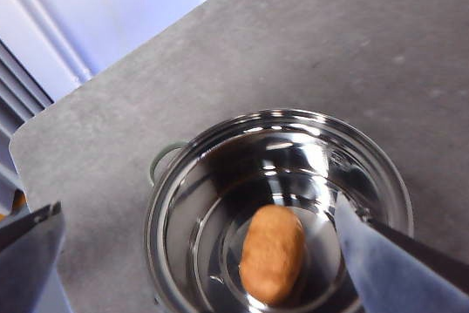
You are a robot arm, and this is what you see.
From fingertips to the orange-brown potato @ (272, 253), what's the distance? Reply in plain English.
About 24.8 centimetres.
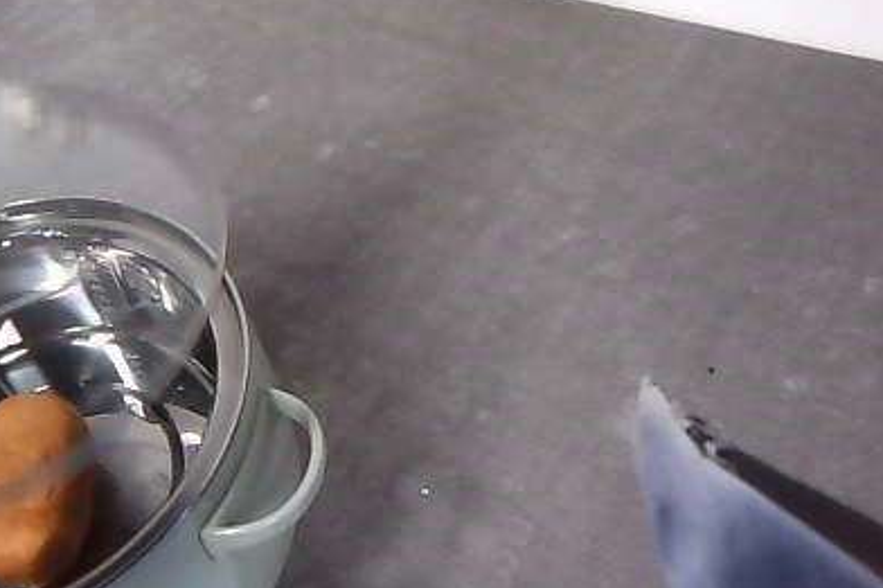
From fingertips to the potato @ (30, 483), what's the distance? Reply in plain English.
About 34.7 centimetres.
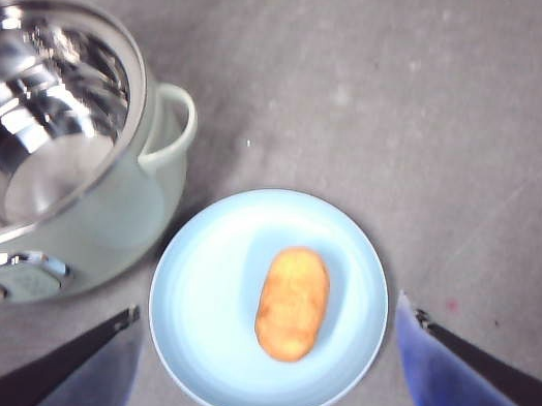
From fingertips to the orange-brown potato @ (292, 303), what's the distance? Reply in plain English.
About 21.9 centimetres.
